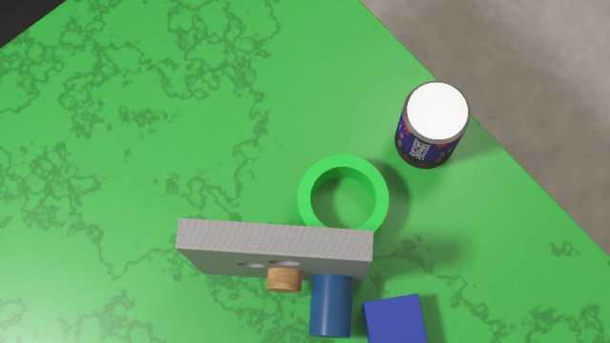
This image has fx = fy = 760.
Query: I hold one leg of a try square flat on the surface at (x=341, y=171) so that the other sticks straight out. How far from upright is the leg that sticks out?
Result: Approx. 89 degrees
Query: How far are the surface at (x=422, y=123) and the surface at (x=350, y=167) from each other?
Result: Approx. 10.4 centimeters
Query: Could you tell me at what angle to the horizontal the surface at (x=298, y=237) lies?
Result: Approx. 0 degrees
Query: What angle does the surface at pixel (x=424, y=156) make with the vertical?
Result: Approx. 0 degrees
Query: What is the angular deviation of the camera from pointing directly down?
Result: Approx. 15 degrees
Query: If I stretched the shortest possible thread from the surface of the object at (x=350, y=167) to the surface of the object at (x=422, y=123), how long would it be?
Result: Approx. 4.3 centimeters
